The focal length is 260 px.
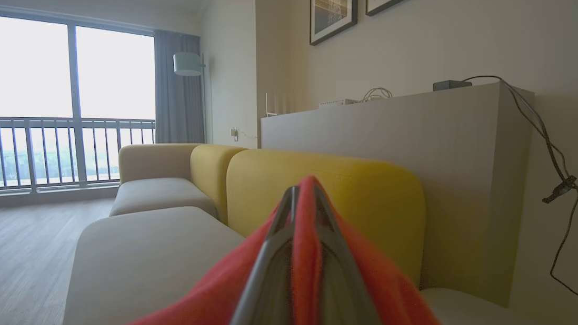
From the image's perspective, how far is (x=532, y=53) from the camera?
664 millimetres

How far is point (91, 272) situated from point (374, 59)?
130.3 centimetres

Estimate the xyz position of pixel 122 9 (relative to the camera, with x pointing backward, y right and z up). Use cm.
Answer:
(-247.7, -162.9, 149.9)

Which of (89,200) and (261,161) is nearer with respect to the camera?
(261,161)

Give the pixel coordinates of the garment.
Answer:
(307,245)

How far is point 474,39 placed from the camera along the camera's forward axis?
789mm

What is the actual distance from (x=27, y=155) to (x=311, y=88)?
2.61m

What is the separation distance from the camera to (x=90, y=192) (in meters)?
2.55

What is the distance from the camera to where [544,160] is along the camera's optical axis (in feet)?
2.15

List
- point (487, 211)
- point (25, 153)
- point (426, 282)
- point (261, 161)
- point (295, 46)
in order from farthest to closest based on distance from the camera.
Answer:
point (25, 153)
point (295, 46)
point (261, 161)
point (426, 282)
point (487, 211)

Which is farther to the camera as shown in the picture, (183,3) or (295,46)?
(183,3)

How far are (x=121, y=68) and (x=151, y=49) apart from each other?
1.193ft

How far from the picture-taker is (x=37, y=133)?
92.02 inches

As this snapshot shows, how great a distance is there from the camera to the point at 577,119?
0.60m

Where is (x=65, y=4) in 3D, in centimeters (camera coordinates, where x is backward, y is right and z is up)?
(-225.2, -202.8, 142.4)

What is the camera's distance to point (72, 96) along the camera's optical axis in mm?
2455

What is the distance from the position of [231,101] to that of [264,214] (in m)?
1.33

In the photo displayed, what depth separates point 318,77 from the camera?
1522 mm

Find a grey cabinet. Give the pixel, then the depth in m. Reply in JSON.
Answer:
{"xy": [397, 144], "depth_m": 0.818}
